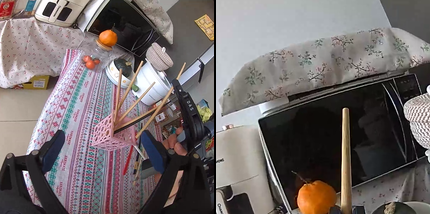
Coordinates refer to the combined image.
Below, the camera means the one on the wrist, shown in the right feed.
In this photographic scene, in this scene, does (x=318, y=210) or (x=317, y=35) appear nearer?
(x=318, y=210)

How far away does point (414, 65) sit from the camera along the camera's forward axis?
0.549 meters

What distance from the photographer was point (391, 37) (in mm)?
562

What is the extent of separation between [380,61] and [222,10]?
2.472 feet

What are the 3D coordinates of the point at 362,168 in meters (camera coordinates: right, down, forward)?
(0.100, 0.156, 0.536)

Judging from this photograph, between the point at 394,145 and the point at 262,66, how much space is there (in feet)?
1.288

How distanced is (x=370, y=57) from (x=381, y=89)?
0.089 m

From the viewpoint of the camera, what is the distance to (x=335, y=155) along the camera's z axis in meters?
0.526

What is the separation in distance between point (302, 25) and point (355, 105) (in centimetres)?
51.4

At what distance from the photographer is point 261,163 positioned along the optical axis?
1.969ft

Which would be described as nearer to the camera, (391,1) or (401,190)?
(401,190)

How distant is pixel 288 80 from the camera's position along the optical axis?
50.0 cm

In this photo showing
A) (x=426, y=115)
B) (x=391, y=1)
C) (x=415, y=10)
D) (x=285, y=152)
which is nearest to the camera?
(x=426, y=115)

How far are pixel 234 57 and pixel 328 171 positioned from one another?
2.029 feet

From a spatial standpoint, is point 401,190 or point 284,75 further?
point 401,190

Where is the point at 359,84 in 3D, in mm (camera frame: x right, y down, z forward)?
(91, -60, 561)

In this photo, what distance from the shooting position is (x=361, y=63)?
0.542 m

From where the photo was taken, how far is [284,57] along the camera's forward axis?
517mm

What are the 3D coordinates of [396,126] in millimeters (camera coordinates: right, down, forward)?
(195, 47, 561)

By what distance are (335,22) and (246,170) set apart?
68.7 centimetres

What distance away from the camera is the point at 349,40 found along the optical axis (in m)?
0.543

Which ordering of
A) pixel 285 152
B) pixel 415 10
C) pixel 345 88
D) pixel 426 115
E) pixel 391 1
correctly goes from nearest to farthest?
pixel 426 115, pixel 285 152, pixel 345 88, pixel 415 10, pixel 391 1

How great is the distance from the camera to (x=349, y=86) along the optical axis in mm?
557
